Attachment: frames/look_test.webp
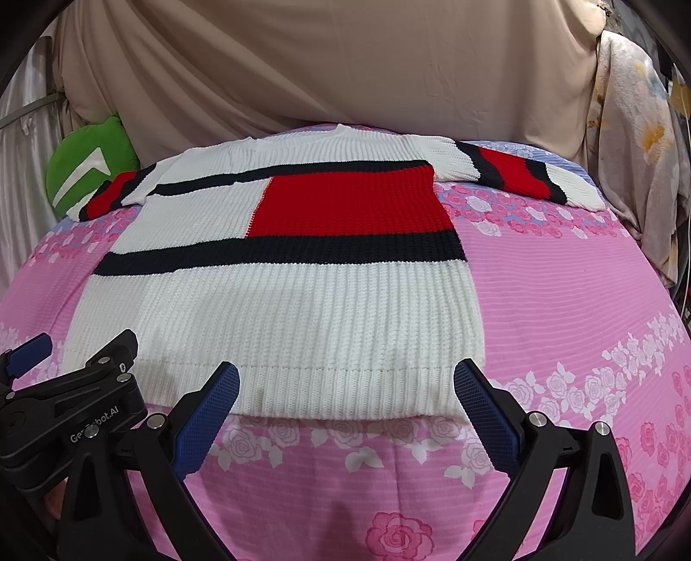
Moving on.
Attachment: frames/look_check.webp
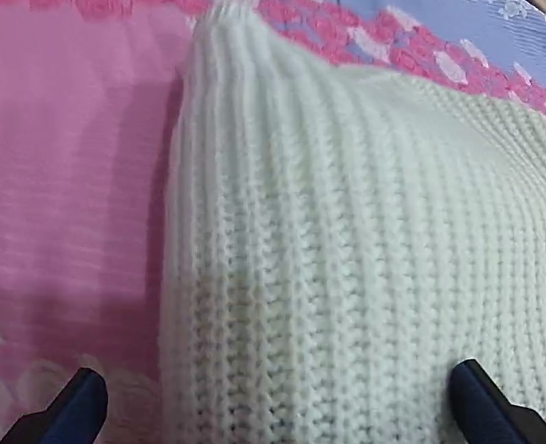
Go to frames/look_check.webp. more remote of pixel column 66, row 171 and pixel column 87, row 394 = pixel column 66, row 171
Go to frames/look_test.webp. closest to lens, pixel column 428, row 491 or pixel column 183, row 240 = pixel column 428, row 491
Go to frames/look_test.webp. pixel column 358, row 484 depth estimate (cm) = 12.3
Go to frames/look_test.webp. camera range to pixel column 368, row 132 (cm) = 47.2
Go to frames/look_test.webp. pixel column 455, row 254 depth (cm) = 23.7
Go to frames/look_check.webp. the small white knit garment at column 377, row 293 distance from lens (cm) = 10.2
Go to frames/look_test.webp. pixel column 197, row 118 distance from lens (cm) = 46.8
